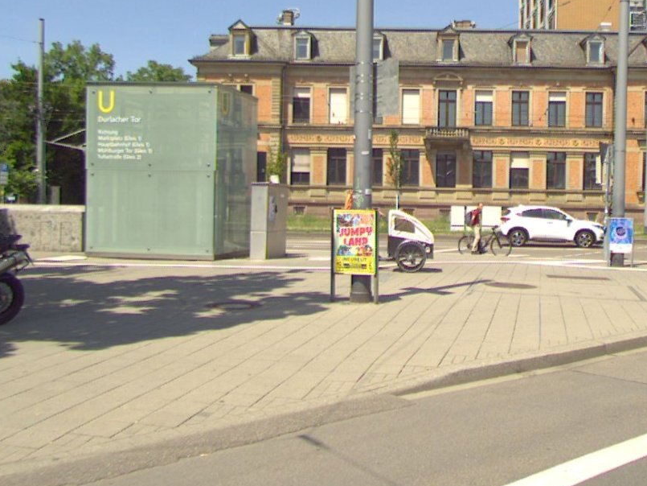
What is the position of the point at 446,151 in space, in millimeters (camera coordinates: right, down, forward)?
(8729, -6224, 55810)

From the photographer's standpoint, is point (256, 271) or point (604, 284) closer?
point (604, 284)

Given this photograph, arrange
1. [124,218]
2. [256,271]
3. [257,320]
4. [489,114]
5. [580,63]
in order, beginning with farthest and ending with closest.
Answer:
[489,114] → [580,63] → [124,218] → [256,271] → [257,320]

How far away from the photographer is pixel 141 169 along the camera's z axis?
67.3ft

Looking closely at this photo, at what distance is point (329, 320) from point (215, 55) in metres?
49.3

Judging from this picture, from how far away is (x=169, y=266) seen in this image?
55.5 ft

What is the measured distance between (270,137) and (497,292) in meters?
45.4

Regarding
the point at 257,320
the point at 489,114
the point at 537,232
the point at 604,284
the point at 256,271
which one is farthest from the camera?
the point at 489,114

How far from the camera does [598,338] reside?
840cm

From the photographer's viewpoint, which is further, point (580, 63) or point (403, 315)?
point (580, 63)

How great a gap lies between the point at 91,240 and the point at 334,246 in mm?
10771

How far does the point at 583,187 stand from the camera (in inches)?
2133

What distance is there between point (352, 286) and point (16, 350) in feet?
15.7

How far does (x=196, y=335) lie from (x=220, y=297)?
10.2 feet

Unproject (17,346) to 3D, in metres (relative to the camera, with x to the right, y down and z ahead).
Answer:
(-2.88, 0.93, 7.99)

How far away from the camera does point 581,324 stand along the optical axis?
30.5ft

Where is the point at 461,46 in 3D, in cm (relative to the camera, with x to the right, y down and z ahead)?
(998, -1363, 5638)

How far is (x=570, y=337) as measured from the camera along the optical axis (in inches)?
333

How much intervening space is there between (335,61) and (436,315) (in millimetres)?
47871

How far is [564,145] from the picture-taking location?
54343 mm

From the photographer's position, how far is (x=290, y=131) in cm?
5689

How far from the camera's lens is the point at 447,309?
10.2 metres

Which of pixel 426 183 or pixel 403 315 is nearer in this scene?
pixel 403 315
